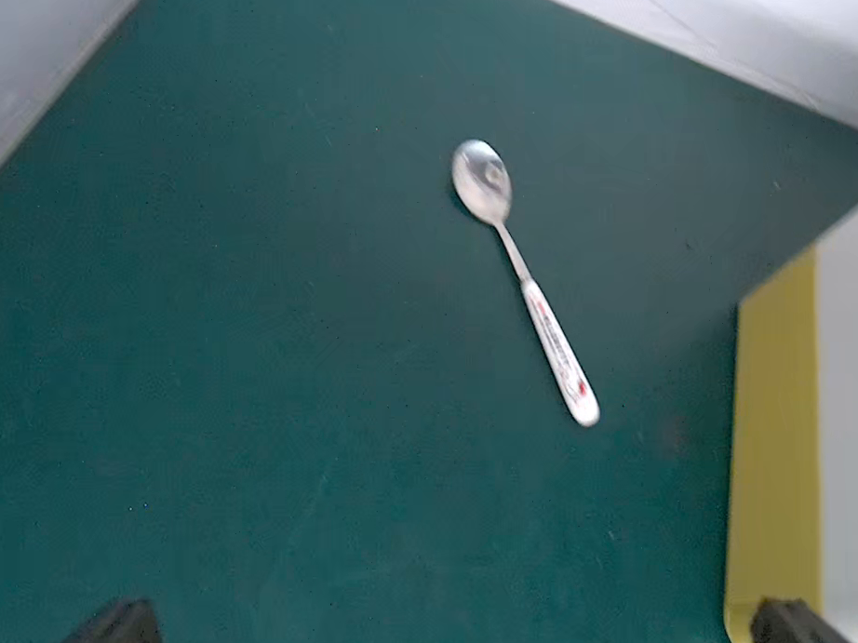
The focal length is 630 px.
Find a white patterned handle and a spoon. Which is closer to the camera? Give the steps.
White patterned handle: at (580, 399), depth ≈ 34.1 cm
Spoon: at (480, 178), depth ≈ 38.8 cm
Depths: 34.1 < 38.8
Closer: white patterned handle
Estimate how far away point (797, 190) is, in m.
0.456
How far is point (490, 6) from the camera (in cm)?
48.2
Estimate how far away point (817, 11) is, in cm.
46.3
